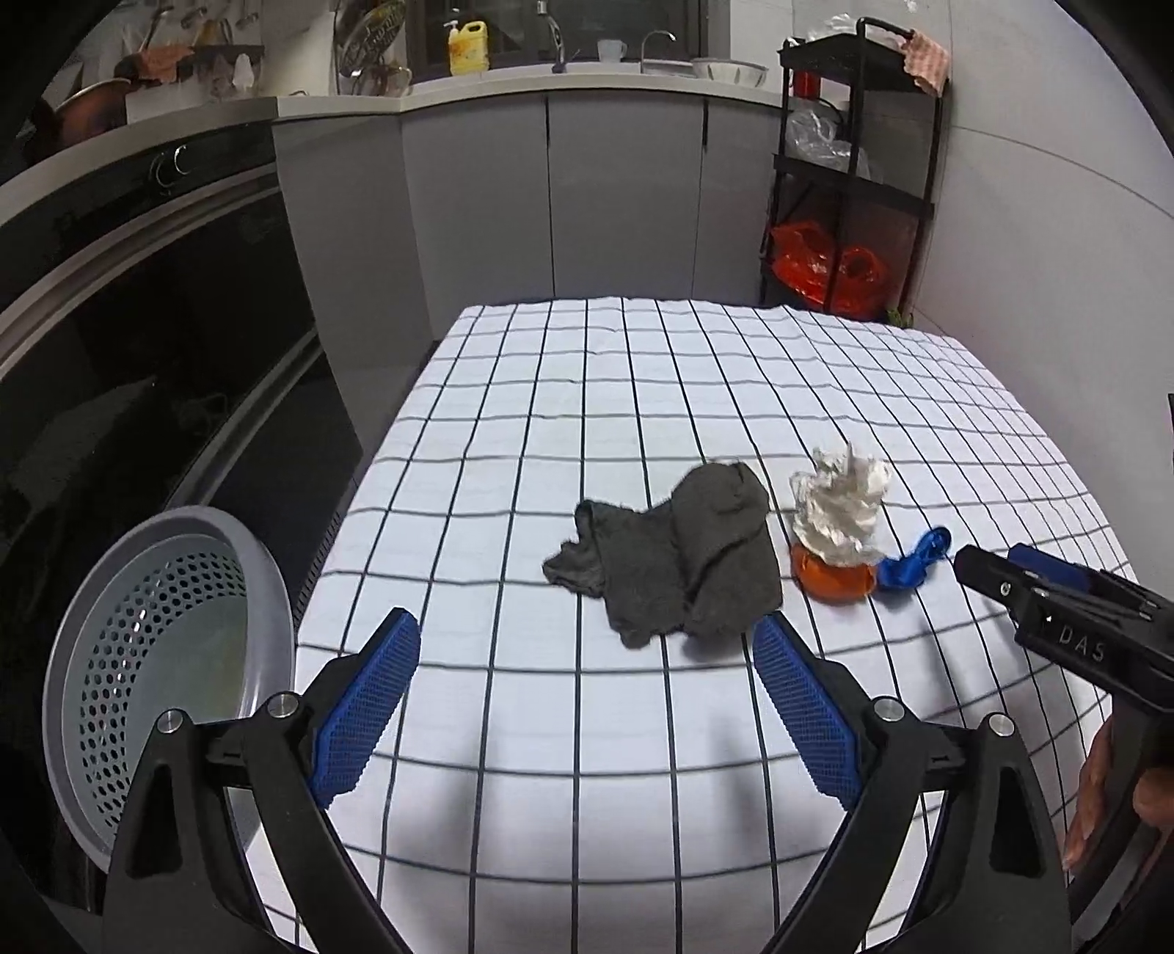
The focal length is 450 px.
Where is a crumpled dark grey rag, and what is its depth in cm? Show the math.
Position in the image: (673, 558)
Endpoints: (578, 594), (769, 536)
Size in pixels = √((769 − 578)² + (594 − 536)²) = 200 px
True size ≈ 9.4 cm
Depth = focal length × true size ÷ size in pixels = 450 × 9.4 ÷ 200 = 21.1 cm
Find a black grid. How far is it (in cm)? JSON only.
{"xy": [660, 381], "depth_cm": 35.1}
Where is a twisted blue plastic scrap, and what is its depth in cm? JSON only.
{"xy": [914, 560], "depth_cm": 18.8}
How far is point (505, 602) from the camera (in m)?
0.211
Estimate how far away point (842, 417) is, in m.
0.316
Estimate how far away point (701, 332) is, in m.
0.413
